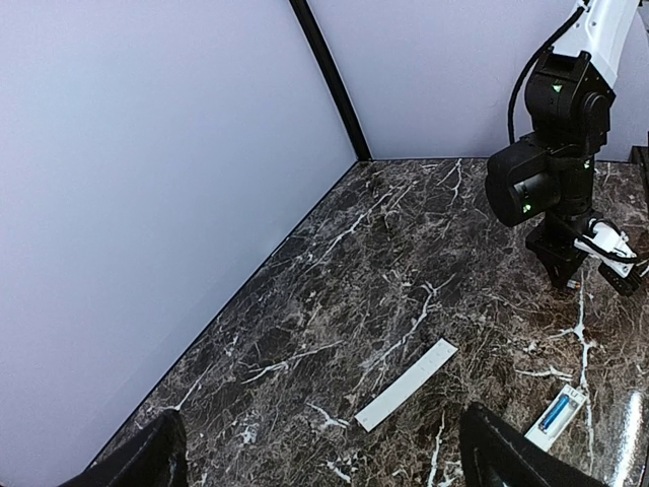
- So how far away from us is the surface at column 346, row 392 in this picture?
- Estimated at 42.1 centimeters.
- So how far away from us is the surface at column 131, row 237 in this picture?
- Estimated at 54.5 centimeters.
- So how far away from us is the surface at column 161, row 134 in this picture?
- Estimated at 56.6 centimeters.
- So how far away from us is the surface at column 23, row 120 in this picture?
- Estimated at 38.0 centimeters.
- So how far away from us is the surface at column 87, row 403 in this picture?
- Estimated at 48.5 centimeters.
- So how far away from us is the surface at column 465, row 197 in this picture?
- Estimated at 62.7 centimeters.
